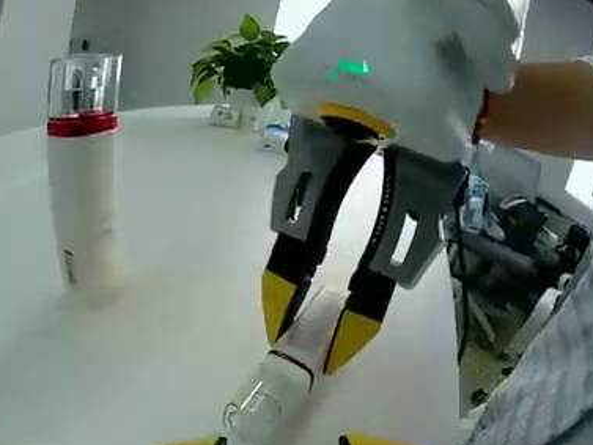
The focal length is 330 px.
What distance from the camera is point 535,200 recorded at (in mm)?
1501

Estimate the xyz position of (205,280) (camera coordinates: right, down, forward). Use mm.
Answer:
(-71, 44, 249)

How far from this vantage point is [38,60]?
1.78 metres

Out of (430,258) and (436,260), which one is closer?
(430,258)

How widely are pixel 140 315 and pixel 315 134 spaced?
0.518ft

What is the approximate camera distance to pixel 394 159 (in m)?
0.15

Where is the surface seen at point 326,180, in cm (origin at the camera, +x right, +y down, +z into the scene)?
(1.5, -2.2, 16.8)

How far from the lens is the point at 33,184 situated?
14.45 inches

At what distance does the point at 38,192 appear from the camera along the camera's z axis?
344 millimetres

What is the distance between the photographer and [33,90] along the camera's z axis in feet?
6.09

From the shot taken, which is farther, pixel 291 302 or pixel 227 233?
pixel 227 233

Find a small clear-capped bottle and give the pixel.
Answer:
(274, 390)

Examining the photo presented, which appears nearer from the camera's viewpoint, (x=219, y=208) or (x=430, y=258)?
(x=430, y=258)

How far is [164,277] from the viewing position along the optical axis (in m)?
0.24

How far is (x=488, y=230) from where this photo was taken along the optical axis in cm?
144.8

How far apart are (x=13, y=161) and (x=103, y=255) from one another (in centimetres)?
52.3

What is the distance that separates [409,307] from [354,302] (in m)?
0.14

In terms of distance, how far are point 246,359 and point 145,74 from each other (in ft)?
9.68
